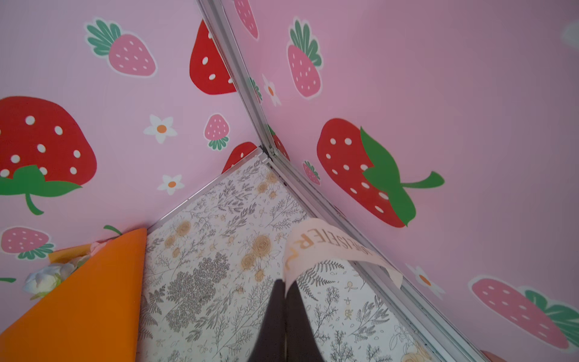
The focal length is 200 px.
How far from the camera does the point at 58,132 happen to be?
353 mm

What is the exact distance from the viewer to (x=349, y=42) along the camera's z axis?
0.172 metres

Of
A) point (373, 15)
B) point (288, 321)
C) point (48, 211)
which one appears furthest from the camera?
point (48, 211)

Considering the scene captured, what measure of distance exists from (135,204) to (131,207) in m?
0.011

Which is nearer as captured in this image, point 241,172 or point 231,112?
point 231,112

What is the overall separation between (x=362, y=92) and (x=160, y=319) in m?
0.523

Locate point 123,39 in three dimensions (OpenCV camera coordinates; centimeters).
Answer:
(-27.3, -21.4, 33.9)

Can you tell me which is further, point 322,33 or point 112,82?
point 112,82

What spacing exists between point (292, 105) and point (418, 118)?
8.54 inches

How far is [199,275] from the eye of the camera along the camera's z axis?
44.0cm

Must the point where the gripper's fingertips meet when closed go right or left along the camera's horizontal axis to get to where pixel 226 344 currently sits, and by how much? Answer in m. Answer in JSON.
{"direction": "left", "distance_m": 0.104}

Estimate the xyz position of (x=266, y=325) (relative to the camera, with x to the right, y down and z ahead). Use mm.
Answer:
(-6, 46, 67)

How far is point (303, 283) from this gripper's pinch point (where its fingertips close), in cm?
32.2

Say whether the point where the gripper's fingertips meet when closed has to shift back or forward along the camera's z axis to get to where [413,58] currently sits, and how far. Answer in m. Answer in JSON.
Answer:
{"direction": "forward", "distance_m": 0.042}

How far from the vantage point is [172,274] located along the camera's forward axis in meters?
0.456

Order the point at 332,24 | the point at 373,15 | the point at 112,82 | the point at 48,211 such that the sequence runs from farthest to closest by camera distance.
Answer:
1. the point at 48,211
2. the point at 112,82
3. the point at 332,24
4. the point at 373,15

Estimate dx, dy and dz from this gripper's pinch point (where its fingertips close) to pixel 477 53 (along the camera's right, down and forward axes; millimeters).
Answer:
(103, -112, 13)

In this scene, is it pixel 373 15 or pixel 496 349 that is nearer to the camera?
pixel 373 15

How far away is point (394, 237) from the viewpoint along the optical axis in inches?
12.35

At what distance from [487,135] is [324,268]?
0.328 m

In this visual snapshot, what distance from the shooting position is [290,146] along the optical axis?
50.1 centimetres

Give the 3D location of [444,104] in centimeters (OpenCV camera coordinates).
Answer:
(10.7, -4.5, 13.7)

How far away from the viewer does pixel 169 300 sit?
0.425 m

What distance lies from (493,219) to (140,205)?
0.639 meters

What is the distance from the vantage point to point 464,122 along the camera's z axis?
0.133 meters

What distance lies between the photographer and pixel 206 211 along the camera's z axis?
1.726 feet

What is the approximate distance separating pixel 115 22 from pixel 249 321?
52.3 centimetres
